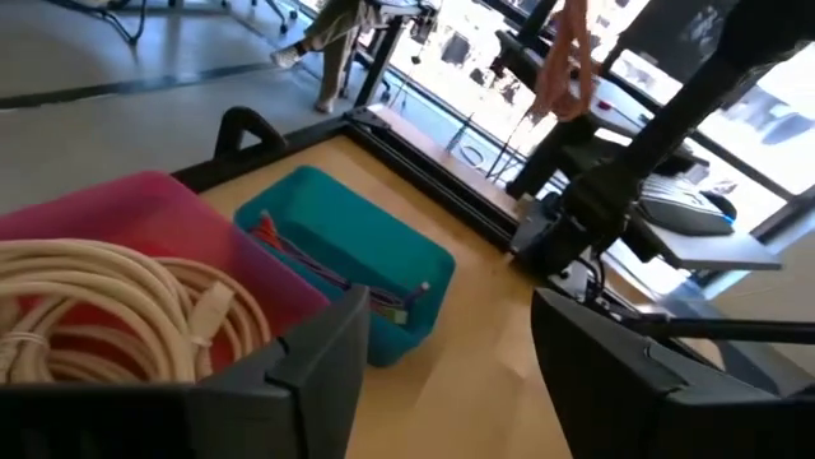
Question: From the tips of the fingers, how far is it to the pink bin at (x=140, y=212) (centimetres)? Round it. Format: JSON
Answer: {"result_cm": 31}

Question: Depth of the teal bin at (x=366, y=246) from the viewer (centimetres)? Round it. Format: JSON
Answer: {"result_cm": 45}

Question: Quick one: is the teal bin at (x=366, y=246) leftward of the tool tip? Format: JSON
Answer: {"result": true}

